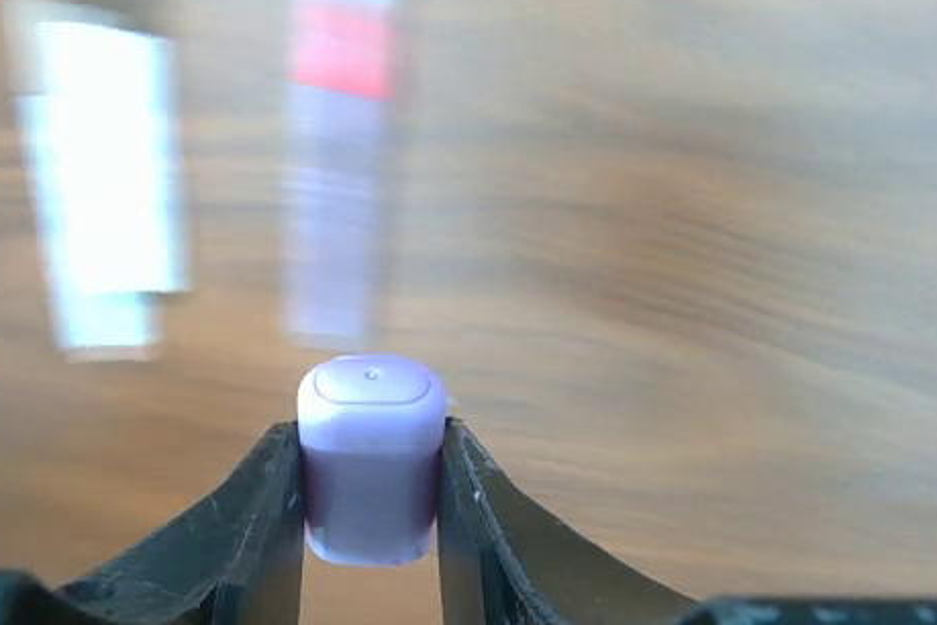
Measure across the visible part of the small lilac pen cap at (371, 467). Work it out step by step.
Physical span ≈ 3.7 cm
Edge pixels: (371, 354), (371, 564)
Apparent span = 564 − 354 = 210 px
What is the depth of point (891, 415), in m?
0.210
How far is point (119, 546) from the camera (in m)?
0.329
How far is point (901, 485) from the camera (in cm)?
21.4
